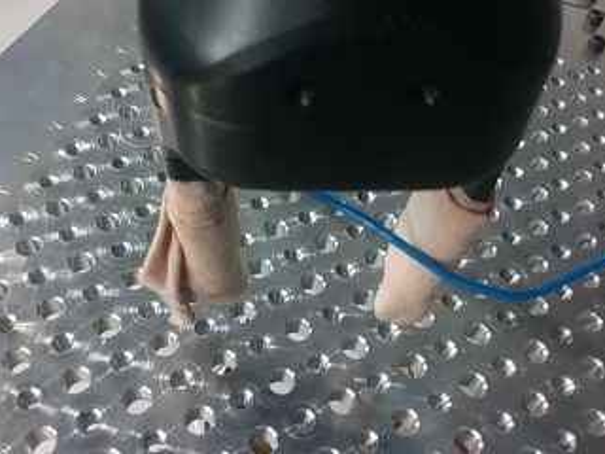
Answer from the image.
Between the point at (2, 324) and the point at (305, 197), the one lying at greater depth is the point at (305, 197).
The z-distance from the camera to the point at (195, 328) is 18.9 cm.
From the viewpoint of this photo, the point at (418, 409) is 18.0 cm away.
